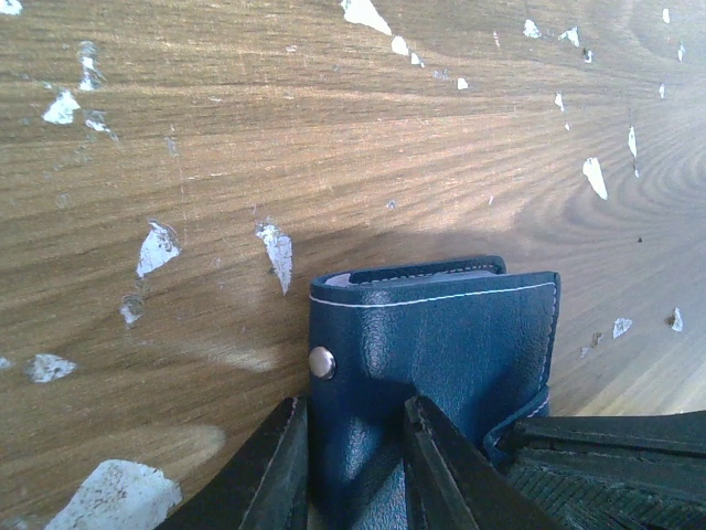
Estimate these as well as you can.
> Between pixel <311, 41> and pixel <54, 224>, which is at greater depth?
pixel <311, 41>
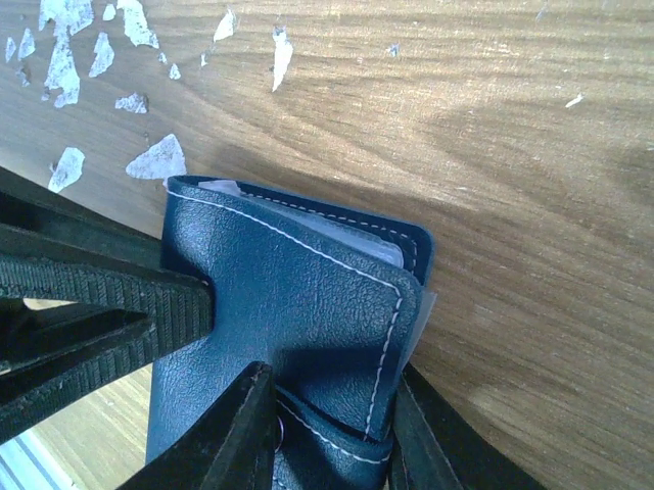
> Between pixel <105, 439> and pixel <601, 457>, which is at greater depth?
pixel <105, 439>
